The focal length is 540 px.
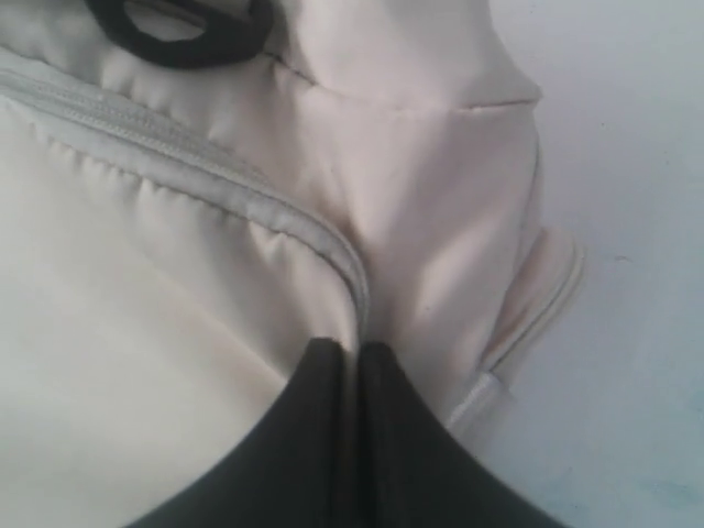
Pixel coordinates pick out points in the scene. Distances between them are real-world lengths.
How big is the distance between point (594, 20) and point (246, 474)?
1.016 ft

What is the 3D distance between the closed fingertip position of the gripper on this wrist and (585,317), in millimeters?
215

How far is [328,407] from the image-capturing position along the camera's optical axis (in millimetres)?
89

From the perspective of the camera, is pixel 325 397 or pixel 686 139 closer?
pixel 325 397

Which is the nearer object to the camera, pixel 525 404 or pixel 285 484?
pixel 285 484

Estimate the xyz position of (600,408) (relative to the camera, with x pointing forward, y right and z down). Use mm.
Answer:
(292, 133, 90)

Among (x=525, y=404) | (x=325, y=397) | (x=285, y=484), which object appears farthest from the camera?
(x=525, y=404)

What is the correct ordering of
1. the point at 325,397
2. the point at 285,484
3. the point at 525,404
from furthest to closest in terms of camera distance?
the point at 525,404 > the point at 325,397 > the point at 285,484

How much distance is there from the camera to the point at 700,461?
11.47 inches

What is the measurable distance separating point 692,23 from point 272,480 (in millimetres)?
336

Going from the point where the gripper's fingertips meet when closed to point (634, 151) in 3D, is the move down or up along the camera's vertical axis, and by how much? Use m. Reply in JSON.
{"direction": "up", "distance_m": 0.080}

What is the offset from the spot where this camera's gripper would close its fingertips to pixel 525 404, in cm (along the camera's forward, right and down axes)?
(17.1, 9.4, 5.6)

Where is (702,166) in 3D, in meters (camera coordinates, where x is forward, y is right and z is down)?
(0.295, 0.189, -0.039)

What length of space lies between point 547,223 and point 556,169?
0.030 meters

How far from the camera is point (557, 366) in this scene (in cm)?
29.2

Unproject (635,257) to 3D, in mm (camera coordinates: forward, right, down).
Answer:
(294, 153, 10)

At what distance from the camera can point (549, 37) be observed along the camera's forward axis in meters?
0.298

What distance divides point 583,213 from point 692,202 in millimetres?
58

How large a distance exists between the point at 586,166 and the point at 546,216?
0.035 m

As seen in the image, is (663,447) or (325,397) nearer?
(325,397)

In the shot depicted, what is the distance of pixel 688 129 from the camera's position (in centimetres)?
29.5

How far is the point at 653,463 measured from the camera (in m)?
0.292

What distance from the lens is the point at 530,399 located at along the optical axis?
29.1 cm

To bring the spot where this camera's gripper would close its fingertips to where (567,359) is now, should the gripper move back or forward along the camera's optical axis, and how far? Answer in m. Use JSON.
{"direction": "forward", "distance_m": 0.173}

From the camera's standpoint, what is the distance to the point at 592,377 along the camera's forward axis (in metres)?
0.293

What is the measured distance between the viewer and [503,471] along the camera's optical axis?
289 millimetres

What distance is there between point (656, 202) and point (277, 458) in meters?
0.286
